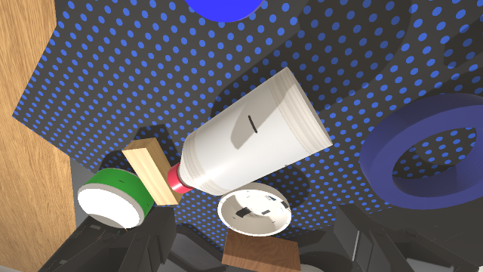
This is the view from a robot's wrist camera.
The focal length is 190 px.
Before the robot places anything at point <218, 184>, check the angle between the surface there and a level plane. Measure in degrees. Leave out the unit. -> 11
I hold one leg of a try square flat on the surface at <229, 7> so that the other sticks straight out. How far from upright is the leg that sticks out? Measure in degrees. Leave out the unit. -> 0
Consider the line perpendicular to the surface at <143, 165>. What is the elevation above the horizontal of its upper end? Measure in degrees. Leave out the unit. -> 90
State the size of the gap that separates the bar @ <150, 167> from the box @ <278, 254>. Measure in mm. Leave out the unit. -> 90
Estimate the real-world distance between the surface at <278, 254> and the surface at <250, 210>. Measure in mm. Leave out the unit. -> 81
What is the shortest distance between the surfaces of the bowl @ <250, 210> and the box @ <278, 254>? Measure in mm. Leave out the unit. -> 31
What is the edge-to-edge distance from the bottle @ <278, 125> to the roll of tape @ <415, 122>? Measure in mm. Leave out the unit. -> 50
